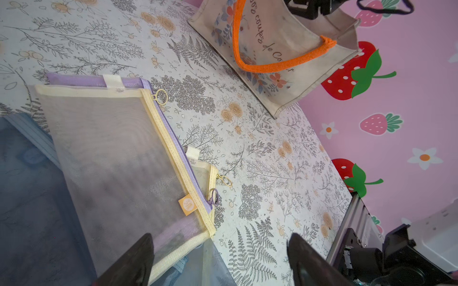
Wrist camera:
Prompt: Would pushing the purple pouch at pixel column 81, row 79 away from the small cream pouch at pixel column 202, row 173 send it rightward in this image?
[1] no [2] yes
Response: 1

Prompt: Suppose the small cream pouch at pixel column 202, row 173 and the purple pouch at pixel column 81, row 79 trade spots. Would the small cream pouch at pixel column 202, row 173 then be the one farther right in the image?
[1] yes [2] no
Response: 2

